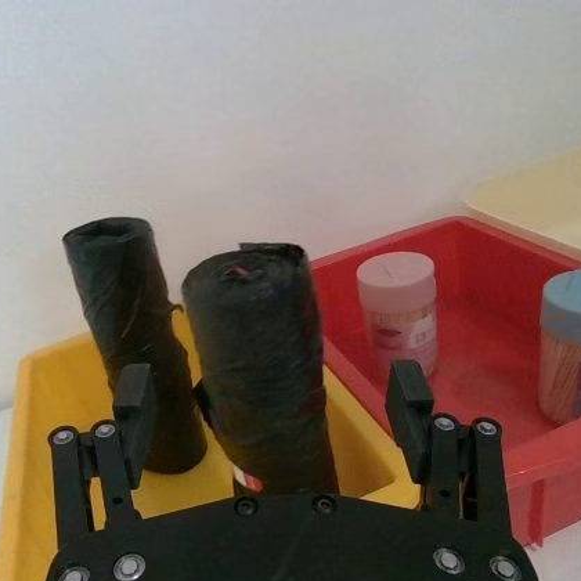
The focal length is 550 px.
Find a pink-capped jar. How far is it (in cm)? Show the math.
Position in the image: (396, 282)
Edges: (366, 317), (435, 311)
Apparent size = √((435 - 366)² + (317 - 311)²) = 69 px
True size ≈ 4.6 cm
Distance from the camera = focal length · true size / apparent size = 550 · 4.6 / 69 = 36.7 cm
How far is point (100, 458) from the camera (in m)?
0.15
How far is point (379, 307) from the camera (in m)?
0.36
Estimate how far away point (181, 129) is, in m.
0.42
